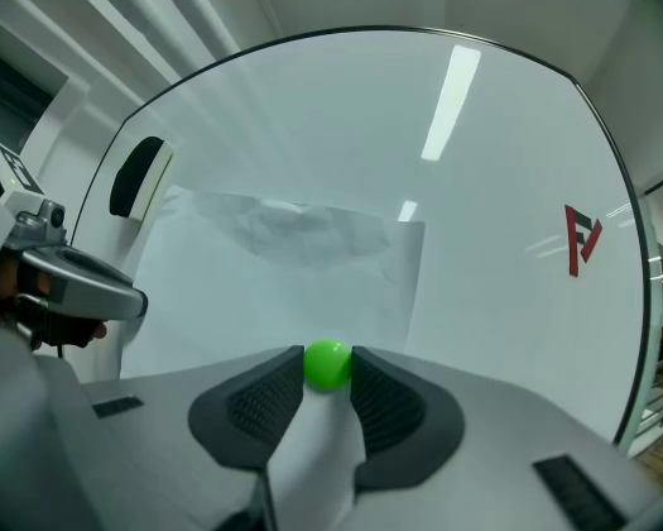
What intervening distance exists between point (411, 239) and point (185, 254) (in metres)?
0.18

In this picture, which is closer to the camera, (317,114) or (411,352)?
(411,352)

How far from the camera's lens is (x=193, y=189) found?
16.2 cm

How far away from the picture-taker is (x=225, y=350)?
121 mm

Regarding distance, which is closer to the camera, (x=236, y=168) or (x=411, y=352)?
(x=411, y=352)

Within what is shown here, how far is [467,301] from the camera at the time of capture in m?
0.10

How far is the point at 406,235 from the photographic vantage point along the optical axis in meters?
0.12

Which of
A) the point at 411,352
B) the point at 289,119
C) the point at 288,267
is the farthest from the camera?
the point at 289,119

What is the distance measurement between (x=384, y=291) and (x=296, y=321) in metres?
0.06

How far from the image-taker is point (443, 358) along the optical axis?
0.10 m

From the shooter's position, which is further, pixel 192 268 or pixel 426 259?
pixel 192 268

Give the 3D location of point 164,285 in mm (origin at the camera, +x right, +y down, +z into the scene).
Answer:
(-144, 20, 133)

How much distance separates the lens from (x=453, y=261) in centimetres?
10.7

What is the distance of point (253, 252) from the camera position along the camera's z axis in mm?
134

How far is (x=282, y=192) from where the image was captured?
0.451ft

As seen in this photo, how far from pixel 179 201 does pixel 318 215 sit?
142 mm

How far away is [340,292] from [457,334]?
0.247 feet

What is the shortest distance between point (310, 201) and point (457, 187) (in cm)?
10.6

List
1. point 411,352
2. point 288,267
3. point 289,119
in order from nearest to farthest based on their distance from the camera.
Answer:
point 411,352, point 288,267, point 289,119

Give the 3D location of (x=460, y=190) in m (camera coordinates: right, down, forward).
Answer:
(0.090, -0.050, 0.112)

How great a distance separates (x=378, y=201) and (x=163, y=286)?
0.617ft

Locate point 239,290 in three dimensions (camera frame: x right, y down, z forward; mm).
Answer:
(-67, 19, 130)

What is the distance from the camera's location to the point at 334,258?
123mm
